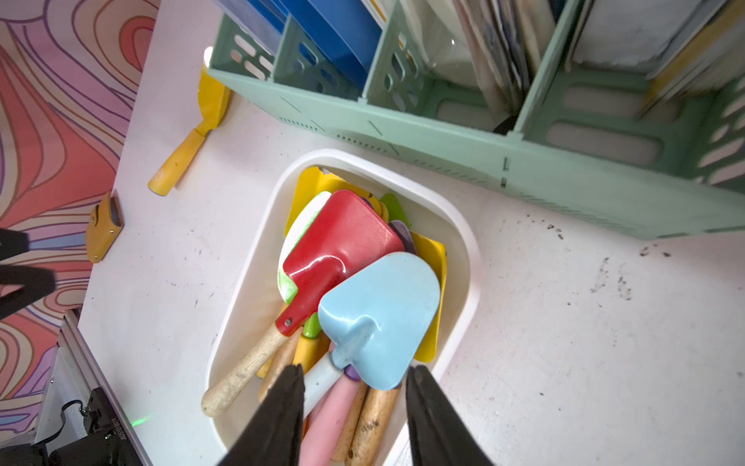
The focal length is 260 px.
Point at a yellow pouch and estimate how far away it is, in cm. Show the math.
Pixel: (104, 225)
Endpoints: (86, 251), (117, 202)
Apparent span = √((117 − 86)² + (251 − 202)²) = 58 px
Actual span ≈ 11.0 cm
Depth = focal length × actual span / apparent span = 260 × 11.0 / 58 = 49.3 cm
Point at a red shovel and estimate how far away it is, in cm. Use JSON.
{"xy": [347, 238], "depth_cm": 18.6}
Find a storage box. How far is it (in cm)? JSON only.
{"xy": [252, 288], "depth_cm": 23.0}
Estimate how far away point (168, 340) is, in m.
0.377
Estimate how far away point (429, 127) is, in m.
0.133
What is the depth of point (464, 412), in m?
0.194
